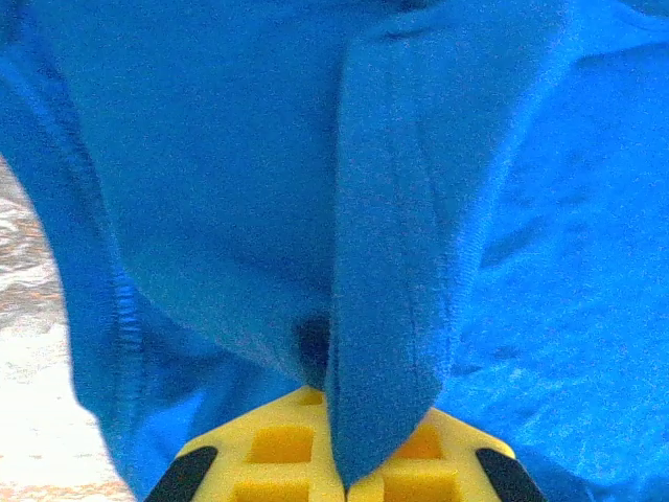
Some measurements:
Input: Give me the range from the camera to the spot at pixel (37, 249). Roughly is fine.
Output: The spot at pixel (37, 249) is at a depth of 6 in.
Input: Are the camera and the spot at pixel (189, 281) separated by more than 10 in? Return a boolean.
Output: False
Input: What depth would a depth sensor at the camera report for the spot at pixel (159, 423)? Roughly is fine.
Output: From where the picture was taken, the spot at pixel (159, 423) is about 6 in away.
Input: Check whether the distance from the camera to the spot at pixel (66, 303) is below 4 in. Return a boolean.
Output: False
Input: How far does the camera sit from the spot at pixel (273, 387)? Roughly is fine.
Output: Seen from the camera, the spot at pixel (273, 387) lies at a depth of 6 in.
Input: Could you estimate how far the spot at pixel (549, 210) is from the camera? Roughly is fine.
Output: From the viewpoint of this photo, the spot at pixel (549, 210) is 7 in away.
